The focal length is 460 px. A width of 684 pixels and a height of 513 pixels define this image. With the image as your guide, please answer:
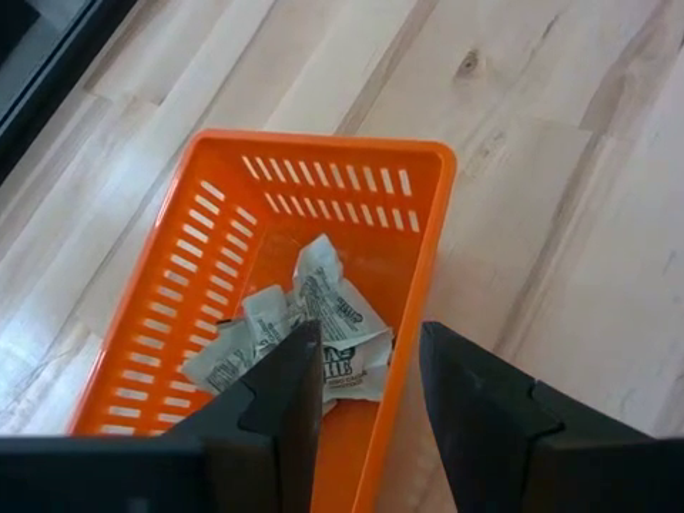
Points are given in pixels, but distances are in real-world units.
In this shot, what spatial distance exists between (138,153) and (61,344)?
123mm

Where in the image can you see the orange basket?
(177, 271)

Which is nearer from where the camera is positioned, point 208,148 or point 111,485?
point 111,485

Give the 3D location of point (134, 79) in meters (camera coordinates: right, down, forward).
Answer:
(-0.145, -0.124, 0.317)

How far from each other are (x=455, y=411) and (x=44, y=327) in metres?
0.26

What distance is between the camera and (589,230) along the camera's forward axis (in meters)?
0.18

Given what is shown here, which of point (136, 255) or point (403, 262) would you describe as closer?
point (403, 262)

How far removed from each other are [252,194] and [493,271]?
112 millimetres

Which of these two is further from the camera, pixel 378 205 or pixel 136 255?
pixel 136 255

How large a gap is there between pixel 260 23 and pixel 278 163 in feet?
0.51

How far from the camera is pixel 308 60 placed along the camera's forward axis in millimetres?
270

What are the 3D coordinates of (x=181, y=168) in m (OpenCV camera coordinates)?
(-0.067, -0.036, 0.190)

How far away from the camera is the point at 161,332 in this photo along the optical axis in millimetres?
189

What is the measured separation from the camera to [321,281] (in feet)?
0.61

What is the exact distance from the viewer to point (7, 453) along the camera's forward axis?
34 mm

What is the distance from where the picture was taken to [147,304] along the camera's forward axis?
0.18 metres

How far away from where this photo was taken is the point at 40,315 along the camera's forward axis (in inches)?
10.38

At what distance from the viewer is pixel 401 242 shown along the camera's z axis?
205mm
